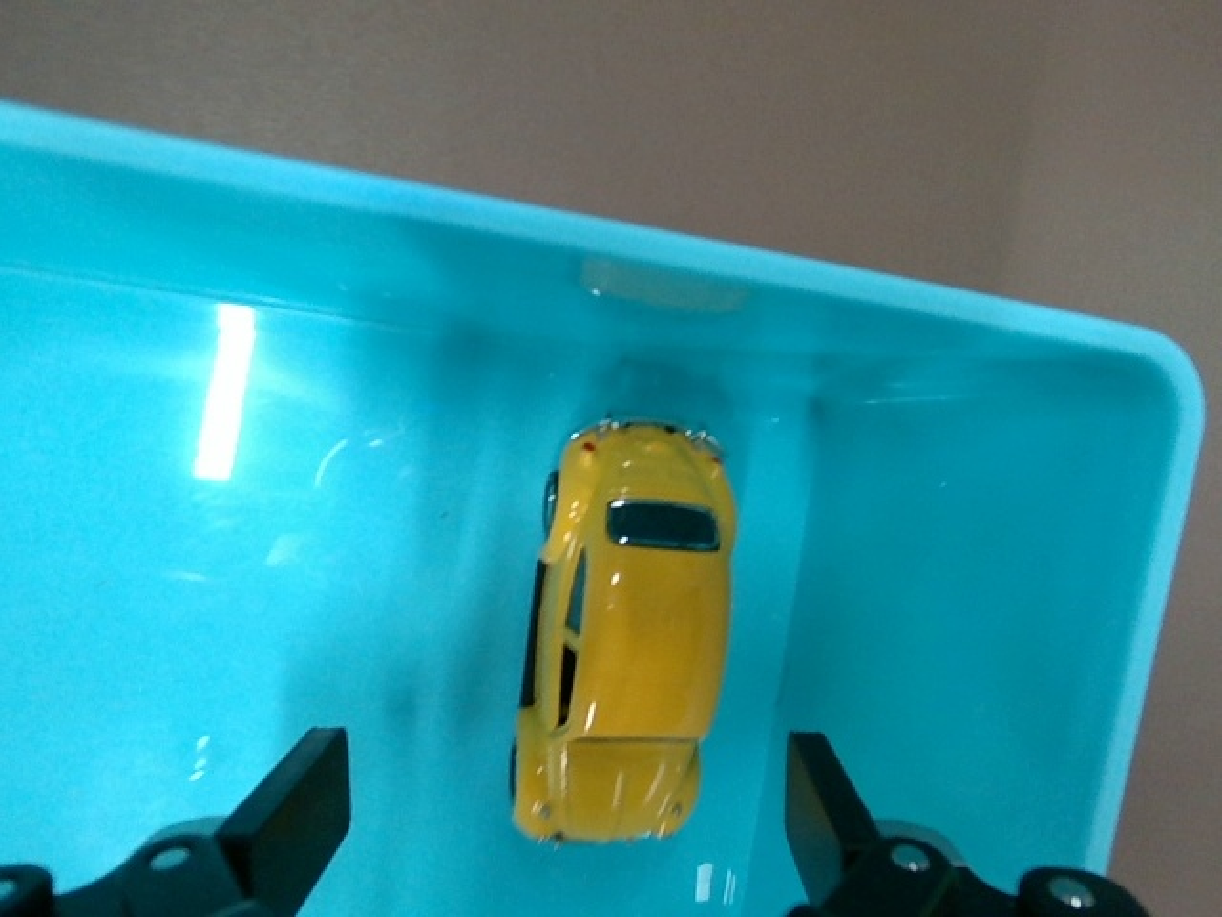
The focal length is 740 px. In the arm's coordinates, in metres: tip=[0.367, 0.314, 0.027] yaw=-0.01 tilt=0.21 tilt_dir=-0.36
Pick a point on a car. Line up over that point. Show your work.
Car: pixel (625, 661)
Where the gripper would land: (570, 746)
Offset right in the image ~ 0.010 m
Offset up in the image ~ 0.024 m
Image right, in the arm's axes = (cos(yaw), sin(yaw)) = (cos(-0.01), sin(-0.01)) = (1.000, -0.010)
Image up, in the arm's axes = (-sin(yaw), cos(yaw)) = (0.010, 1.000)
Move = offset right * image right + offset up * image up = 0.010 * (1.000, -0.010) + 0.024 * (0.010, 1.000) = (0.010, 0.024) m
New position = tip + move = (0.367, 0.314) + (0.010, 0.024) = (0.377, 0.338) m
Length of the move = sqrt(0.010**2 + 0.024**2) = 0.026 m
Lined up already (within 0.02 m)? 0.026 >= 0.02, so no
